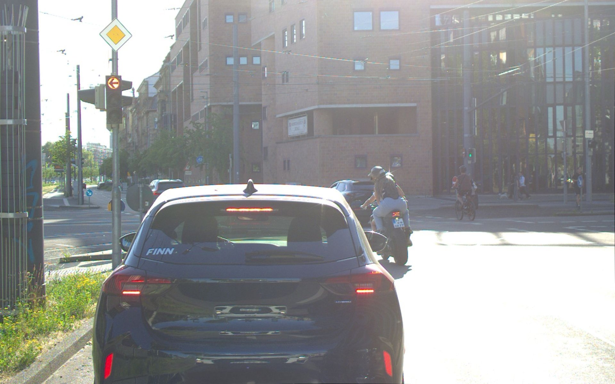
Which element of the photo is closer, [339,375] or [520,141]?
[339,375]

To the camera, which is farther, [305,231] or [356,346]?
[305,231]

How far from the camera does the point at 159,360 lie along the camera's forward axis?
561cm

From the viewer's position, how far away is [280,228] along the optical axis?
19.6 feet

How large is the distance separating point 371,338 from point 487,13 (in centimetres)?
7232

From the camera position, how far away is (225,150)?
78901mm

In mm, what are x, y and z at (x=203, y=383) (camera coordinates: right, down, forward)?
(-495, 944, 5324)

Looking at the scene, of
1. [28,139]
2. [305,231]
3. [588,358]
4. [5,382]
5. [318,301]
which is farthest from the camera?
[28,139]

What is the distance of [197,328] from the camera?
549 cm

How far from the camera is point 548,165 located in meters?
72.1

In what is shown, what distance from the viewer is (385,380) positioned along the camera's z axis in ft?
18.4

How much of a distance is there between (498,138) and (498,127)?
685 millimetres

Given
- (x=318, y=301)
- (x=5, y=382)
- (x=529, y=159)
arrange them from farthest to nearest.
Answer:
(x=529, y=159) → (x=5, y=382) → (x=318, y=301)

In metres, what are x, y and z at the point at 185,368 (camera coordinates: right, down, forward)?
(-0.61, 0.91, 5.56)

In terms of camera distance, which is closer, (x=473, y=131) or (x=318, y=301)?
(x=318, y=301)

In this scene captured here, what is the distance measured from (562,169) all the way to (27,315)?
6491 cm

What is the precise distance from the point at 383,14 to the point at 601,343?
65922 mm

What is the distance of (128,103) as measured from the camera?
59.8 feet

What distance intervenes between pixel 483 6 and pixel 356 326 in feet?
233

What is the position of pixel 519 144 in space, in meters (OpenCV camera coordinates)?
(14.16, -2.84, 72.63)

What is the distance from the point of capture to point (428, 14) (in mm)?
74622

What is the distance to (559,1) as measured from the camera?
74299mm

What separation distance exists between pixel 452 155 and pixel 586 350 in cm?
6593
